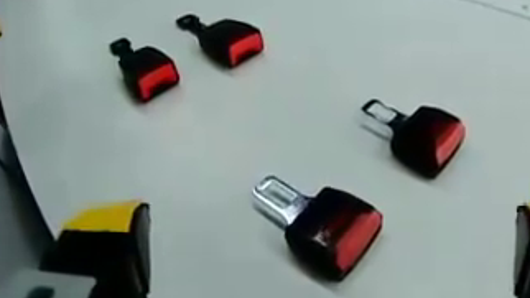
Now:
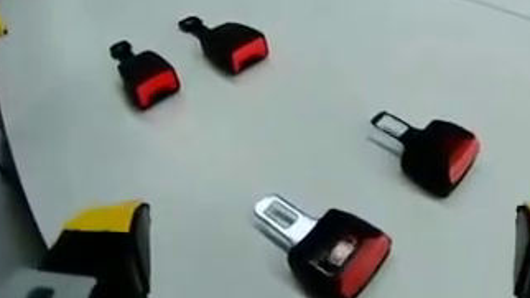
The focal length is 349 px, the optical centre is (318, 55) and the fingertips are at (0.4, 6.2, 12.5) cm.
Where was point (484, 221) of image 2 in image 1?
[472, 200]
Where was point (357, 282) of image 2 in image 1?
[352, 255]
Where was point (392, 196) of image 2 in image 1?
[382, 176]
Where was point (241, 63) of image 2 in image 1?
[237, 57]
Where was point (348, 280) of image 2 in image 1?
[343, 253]
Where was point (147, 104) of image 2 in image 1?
[147, 97]
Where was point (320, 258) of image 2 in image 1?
[316, 233]
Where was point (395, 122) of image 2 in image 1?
[385, 109]
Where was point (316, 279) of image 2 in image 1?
[313, 252]
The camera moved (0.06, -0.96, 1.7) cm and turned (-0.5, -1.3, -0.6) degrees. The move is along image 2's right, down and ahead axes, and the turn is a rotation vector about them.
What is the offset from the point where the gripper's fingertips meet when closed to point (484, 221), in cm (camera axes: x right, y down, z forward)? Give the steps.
Match in image 1: (472, 200)
Lens distortion: too large to triangulate
Estimated depth ~ 20.6 cm
Right of the camera ~ 11.7 cm
Down from the camera ~ 11.7 cm
Offset = (right, down, depth) - fingertips = (11.7, 11.7, 20.6) - (0.4, 6.2, 12.5) = (11.3, 5.5, 8.1) cm
If I closed now, would that point be between the fingertips? no
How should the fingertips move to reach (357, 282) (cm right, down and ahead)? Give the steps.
Match in image 1: (352, 255)
Lens distortion: too large to triangulate
Estimated depth ~ 16.3 cm
Right of the camera ~ 2.2 cm
Down from the camera ~ 12.6 cm
Offset = (right, down, depth) - fingertips = (2.2, 12.6, 16.3) - (0.4, 6.2, 12.5) = (1.8, 6.4, 3.8) cm
If I closed now, would that point be between the fingertips? no
